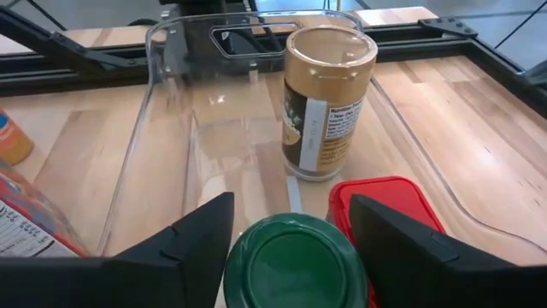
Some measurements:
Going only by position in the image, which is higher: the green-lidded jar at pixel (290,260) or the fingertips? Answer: The fingertips.
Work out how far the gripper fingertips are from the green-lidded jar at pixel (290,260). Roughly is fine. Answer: About 3 centimetres.
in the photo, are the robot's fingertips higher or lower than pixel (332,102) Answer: Lower.
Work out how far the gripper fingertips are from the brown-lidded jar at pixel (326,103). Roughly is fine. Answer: About 9 centimetres.
